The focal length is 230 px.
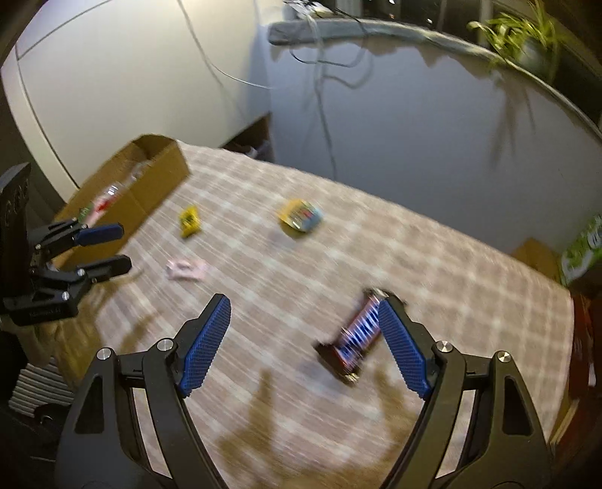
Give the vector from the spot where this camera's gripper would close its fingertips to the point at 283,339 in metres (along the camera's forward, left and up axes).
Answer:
(0.050, 0.017, -0.048)

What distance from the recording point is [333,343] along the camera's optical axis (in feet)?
0.529

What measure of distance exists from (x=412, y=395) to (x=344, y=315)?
0.093 meters

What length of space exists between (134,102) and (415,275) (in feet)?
1.869

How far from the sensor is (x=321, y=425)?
0.133 m

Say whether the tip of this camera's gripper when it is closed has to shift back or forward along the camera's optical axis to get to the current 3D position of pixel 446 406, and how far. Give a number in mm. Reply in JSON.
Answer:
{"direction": "back", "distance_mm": 86}

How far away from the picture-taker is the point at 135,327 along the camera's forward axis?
0.604 feet

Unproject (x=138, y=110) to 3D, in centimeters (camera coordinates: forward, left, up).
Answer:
(34.2, 34.8, 26.8)

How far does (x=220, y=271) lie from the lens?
0.727 ft

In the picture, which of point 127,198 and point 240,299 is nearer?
point 240,299

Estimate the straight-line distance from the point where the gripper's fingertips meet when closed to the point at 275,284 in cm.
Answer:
8.4

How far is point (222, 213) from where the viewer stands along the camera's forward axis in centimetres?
26.8

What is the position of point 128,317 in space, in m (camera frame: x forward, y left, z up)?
(0.191, 0.192, -0.088)

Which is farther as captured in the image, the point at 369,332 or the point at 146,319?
the point at 146,319

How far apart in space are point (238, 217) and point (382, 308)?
7.90 inches

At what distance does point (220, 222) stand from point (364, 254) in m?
0.164

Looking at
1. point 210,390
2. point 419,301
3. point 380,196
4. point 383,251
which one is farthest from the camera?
point 380,196

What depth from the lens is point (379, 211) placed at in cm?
24.9

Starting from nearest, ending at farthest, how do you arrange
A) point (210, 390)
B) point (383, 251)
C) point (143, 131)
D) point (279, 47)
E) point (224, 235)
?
point (210, 390), point (383, 251), point (224, 235), point (143, 131), point (279, 47)

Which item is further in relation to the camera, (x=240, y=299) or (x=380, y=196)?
(x=380, y=196)

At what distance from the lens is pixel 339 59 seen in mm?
463

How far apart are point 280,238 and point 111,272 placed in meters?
0.169

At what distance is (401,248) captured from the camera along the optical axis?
21.8 cm

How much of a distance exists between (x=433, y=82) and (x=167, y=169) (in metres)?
0.568

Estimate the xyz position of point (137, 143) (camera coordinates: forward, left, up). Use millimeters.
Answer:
(337, 320, 182)

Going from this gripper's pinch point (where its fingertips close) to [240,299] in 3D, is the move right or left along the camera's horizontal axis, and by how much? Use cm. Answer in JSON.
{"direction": "left", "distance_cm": 5.8}

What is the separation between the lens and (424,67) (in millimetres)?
366
